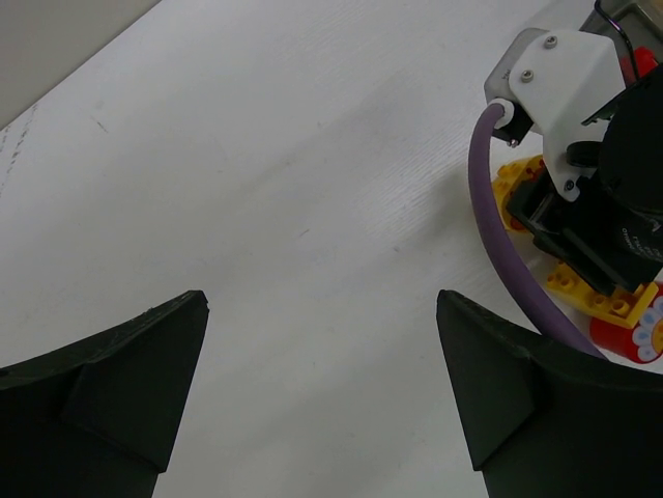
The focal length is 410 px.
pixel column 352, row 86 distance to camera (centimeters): 36.0
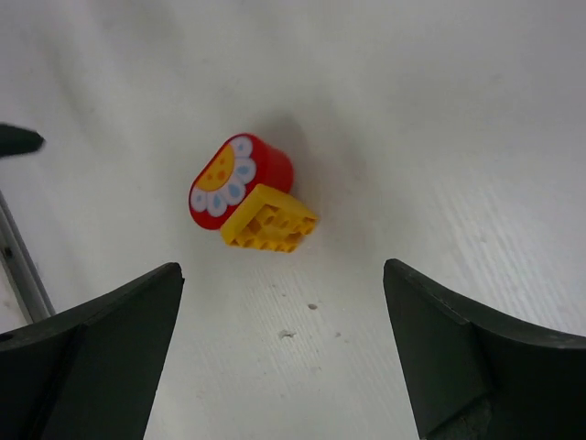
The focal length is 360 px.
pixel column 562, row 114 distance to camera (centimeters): 19.1
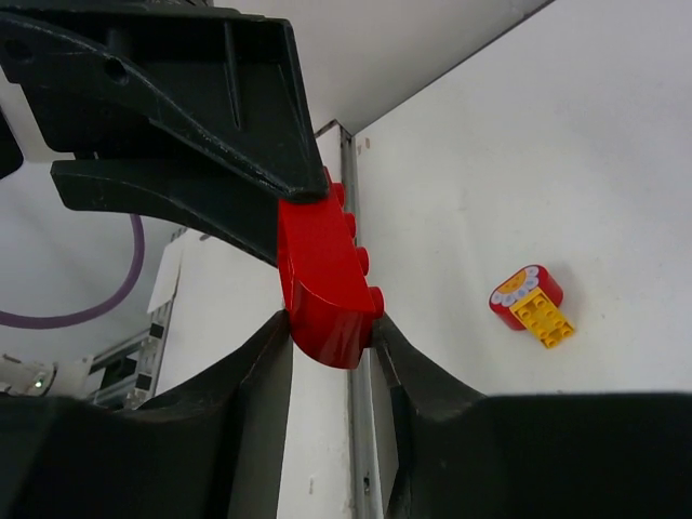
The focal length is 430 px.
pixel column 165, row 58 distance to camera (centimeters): 16.1
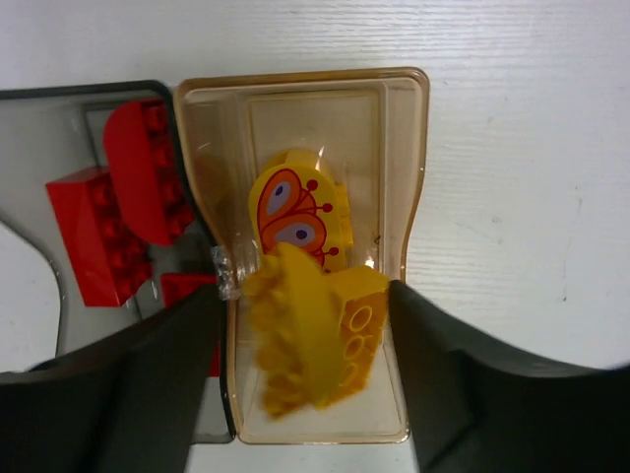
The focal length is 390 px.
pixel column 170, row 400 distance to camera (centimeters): 9.8
